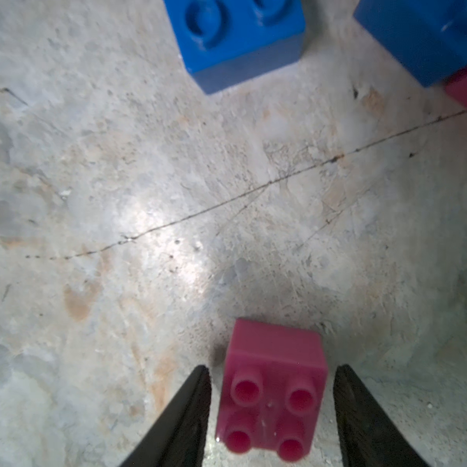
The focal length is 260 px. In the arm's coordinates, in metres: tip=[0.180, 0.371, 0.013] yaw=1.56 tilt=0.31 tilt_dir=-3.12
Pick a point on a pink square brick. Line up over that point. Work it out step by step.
Pink square brick: pixel (274, 388)
Spot straight below the gripper: (268, 380)
Offset right in the picture ≈ 0.002 m
Offset up in the picture ≈ 0.006 m (as if seen from straight overhead; perspective puts the point's pixel below the landing spot)
Picture right, in the arm's axes = (cos(yaw), sin(yaw)) = (cos(1.56), sin(1.56)) = (0.011, 1.000)
Picture up, in the arm's axes = (-sin(yaw), cos(yaw)) = (-1.000, 0.011)
Move = offset right · picture right + offset up · picture up = 0.002 · (0.011, 1.000) + 0.006 · (-1.000, 0.011) = (-0.006, 0.002) m
Goal = tip + move = (0.180, 0.371) + (-0.006, 0.002) = (0.174, 0.373) m
Distance to move = √((-0.006)² + 0.002²) = 0.006 m
Already lined up (within 0.02 m)? 0.006 < 0.02, so yes
